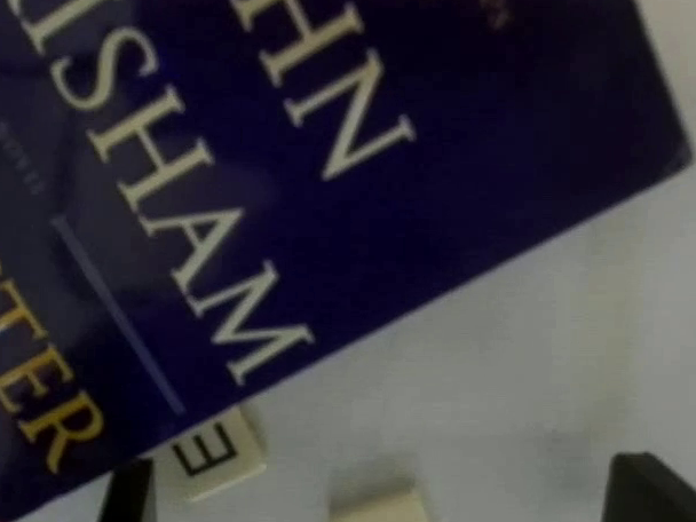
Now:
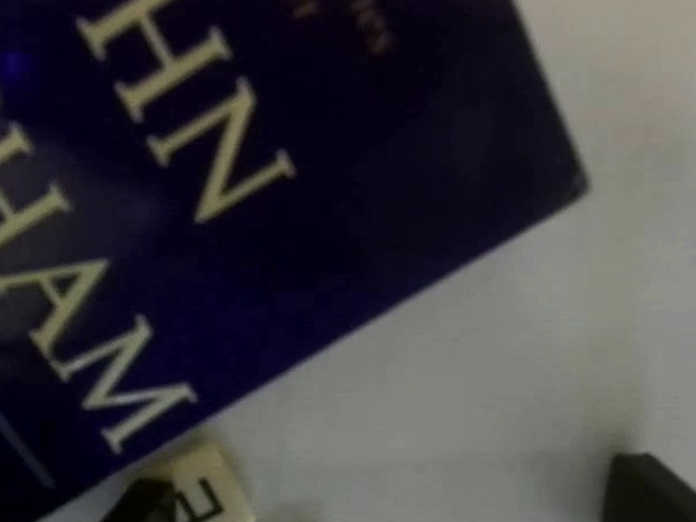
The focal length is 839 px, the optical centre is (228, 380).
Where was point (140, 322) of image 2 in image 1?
[267, 266]
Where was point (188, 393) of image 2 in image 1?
[306, 334]
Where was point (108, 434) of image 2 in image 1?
[232, 367]
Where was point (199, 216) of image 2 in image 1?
[326, 174]
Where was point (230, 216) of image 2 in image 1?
[354, 175]
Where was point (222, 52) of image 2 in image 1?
[355, 25]
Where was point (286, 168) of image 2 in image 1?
[407, 132]
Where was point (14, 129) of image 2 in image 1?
[169, 90]
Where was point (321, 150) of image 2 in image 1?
[439, 117]
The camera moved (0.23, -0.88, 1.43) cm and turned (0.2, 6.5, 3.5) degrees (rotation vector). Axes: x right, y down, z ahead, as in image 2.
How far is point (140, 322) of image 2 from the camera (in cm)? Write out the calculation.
Match in image 1: (267, 266)
Lens distortion: small
Without the rotation = (267, 266) rotated by (-0.2, -6.5, -3.5) degrees = (165, 270)
Shift in y = 270 − 322 = -52 px
Pixels from centre = 270 − 380 = -110 px
Depth = (focal length × move down − pixels from centre × move ahead) ÷ shift = (839 × (-0.88) − (-110) × 1.43) ÷ (-52) = (-738.32 − (-157.3)) ÷ (-52) = -581.02 ÷ (-52) = 11.2 cm
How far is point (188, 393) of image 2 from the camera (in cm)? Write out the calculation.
Match in image 1: (306, 334)
Lens distortion: small
Without the rotation = (306, 334) rotated by (-0.2, -6.5, -3.5) degrees = (208, 335)
Shift in y = 335 − 393 = -58 px
Pixels from centre = 335 − 380 = -45 px
Depth = (focal length × move down − pixels from centre × move ahead) ÷ shift = (839 × (-0.88) − (-45) × 1.43) ÷ (-58) = (-738.32 − (-64.35)) ÷ (-58) = -673.97 ÷ (-58) = 11.6 cm
